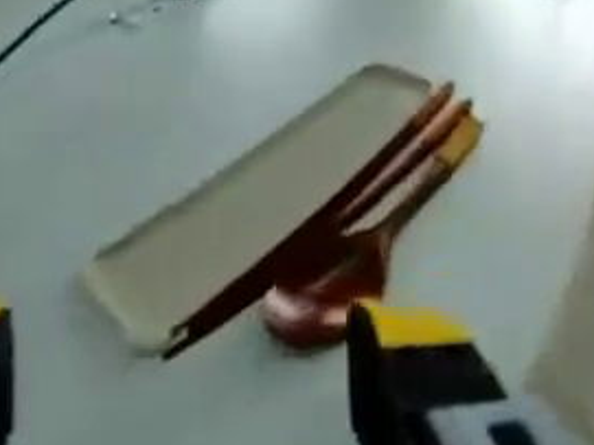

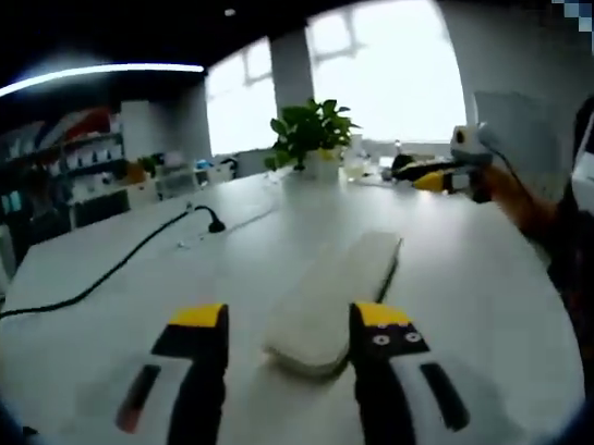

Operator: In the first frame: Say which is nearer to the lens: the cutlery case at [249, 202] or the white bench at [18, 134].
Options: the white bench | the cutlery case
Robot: the cutlery case
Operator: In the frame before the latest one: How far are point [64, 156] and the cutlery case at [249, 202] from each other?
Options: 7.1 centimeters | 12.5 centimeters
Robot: 12.5 centimeters
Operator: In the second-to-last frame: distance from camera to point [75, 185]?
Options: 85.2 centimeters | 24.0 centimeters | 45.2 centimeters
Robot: 24.0 centimeters
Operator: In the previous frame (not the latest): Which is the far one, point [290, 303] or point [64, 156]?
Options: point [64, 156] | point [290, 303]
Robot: point [64, 156]
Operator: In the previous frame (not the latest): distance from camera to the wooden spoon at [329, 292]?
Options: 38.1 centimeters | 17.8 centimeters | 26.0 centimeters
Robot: 17.8 centimeters
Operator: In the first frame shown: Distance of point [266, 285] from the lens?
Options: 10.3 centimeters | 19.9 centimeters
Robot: 19.9 centimeters
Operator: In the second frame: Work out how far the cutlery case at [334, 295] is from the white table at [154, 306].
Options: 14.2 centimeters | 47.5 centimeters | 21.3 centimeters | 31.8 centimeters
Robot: 21.3 centimeters
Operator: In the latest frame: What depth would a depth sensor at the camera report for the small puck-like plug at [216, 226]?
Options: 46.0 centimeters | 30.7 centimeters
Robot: 46.0 centimeters
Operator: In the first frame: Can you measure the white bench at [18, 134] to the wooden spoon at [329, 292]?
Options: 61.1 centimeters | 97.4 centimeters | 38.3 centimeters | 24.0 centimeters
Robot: 24.0 centimeters
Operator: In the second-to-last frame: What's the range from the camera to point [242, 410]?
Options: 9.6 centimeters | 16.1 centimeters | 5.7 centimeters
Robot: 16.1 centimeters
